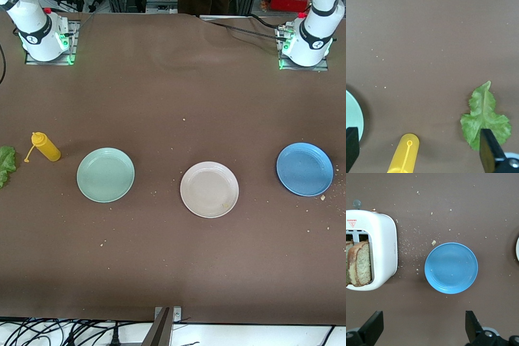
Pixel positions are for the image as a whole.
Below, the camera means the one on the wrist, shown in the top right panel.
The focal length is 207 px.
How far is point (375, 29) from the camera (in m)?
0.483
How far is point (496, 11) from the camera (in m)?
0.468
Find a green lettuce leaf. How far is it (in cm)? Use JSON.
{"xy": [485, 119], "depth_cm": 48.4}
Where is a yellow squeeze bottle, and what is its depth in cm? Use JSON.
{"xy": [402, 162], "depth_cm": 39.1}
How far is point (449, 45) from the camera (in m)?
0.481
